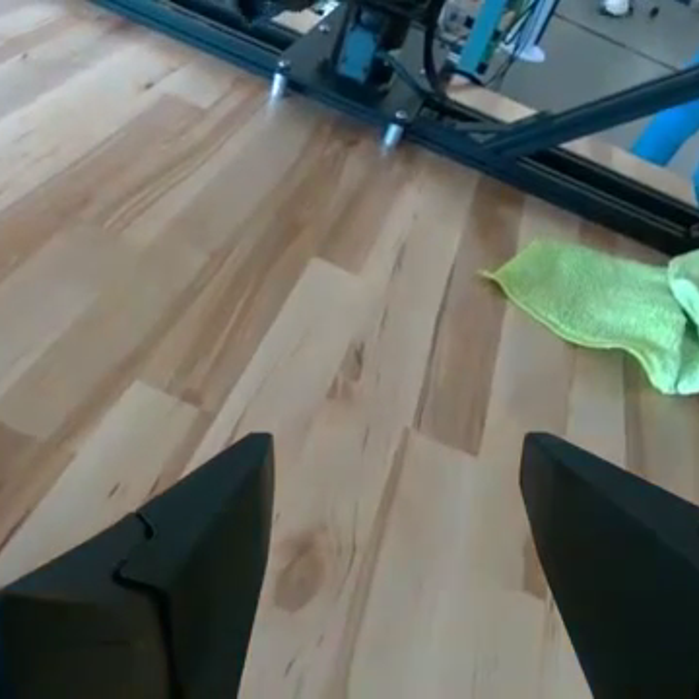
Do we move right or left to line up with the green towel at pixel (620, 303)?

right

How deep is the green towel relative to the fingertips, in the gripper's pointing direction? Round it.

about 34 centimeters

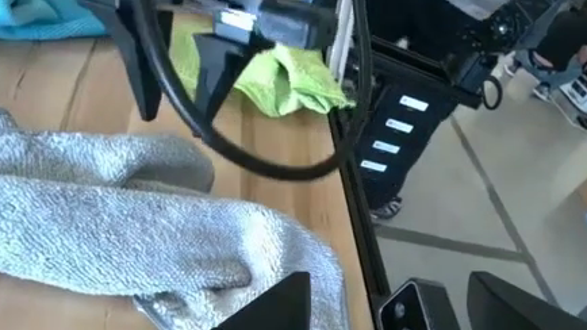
Do we move right or left to line up with the blue towel at pixel (8, 4)?

left

How deep is the blue towel at pixel (8, 4) relative to the fingertips, in the gripper's pointing direction? Round it.

about 26 centimeters

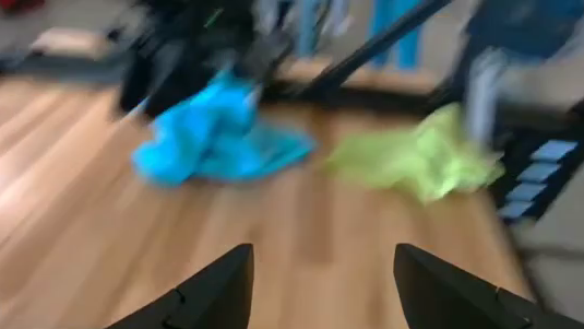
Do we move right or left to line up with the cloth at pixel (421, 160)?

right

How deep is the cloth at pixel (421, 160) relative to the fingertips, in the gripper's pointing direction? Round it.

about 33 centimeters

